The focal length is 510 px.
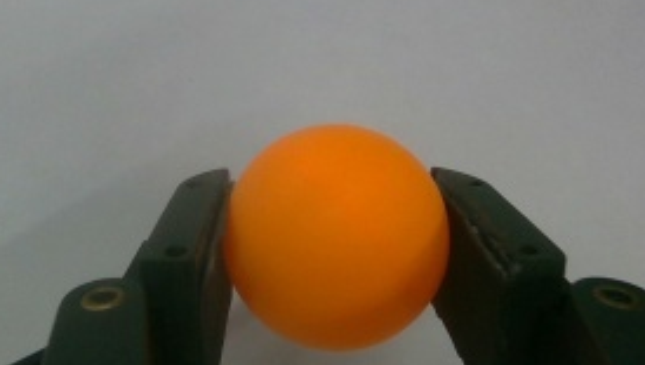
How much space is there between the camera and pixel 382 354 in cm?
13.9

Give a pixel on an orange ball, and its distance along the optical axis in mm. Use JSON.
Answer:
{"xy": [335, 236], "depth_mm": 68}

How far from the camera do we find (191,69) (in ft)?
0.546

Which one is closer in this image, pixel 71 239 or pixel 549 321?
pixel 549 321

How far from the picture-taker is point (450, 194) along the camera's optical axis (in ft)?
0.268

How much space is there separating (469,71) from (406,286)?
14.3 centimetres

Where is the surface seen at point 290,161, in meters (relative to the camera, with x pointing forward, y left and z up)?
(0.073, 0.005, 0.003)

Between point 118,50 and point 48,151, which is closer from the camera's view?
point 48,151

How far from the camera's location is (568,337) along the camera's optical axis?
0.068 m

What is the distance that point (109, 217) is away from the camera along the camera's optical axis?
0.446 ft

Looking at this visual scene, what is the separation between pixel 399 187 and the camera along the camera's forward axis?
7.3cm

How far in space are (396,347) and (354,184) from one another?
0.086 metres

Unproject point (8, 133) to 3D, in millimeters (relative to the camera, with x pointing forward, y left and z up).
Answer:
(139, 90, 14)

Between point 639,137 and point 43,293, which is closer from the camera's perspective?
point 43,293

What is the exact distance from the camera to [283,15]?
0.618ft

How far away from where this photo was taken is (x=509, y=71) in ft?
0.673

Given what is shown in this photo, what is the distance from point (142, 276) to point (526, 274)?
0.051m

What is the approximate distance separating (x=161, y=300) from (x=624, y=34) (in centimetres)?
24.1
